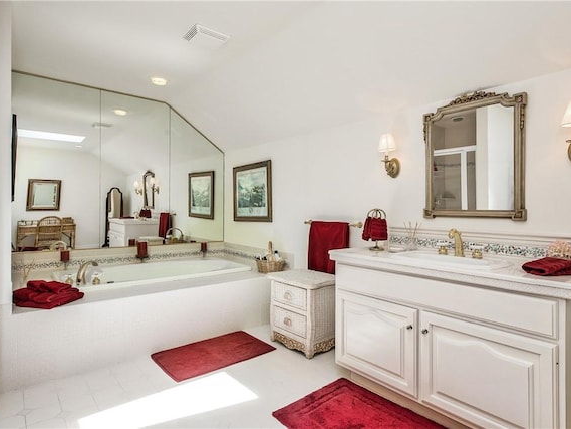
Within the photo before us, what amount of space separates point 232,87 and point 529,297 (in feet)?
9.03

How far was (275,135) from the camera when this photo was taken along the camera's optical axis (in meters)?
3.54

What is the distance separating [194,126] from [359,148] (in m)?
2.24

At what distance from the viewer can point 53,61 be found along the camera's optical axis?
116 inches

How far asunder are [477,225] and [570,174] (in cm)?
55

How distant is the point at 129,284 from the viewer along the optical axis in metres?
2.94

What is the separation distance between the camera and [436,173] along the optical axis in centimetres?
237

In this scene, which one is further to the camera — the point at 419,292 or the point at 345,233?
the point at 345,233

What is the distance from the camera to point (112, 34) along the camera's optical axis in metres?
2.46

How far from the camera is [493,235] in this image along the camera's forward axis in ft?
6.86

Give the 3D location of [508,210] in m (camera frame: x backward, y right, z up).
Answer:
(-2.04, 1.32, 0.02)

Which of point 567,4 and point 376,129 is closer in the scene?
point 567,4

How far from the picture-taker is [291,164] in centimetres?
348

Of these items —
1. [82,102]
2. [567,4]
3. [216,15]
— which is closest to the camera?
[567,4]

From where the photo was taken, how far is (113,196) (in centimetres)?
377

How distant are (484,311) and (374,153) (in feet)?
4.91

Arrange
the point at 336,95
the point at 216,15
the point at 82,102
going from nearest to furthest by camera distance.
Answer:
1. the point at 216,15
2. the point at 336,95
3. the point at 82,102

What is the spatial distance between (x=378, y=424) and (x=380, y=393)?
321 mm

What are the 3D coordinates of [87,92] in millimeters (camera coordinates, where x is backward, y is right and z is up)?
(-3561, -2004, 1232)

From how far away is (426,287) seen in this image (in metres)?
1.85

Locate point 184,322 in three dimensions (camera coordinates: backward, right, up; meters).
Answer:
(-2.94, -0.85, -0.90)

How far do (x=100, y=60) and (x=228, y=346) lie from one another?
259 cm

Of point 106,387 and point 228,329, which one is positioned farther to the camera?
point 228,329
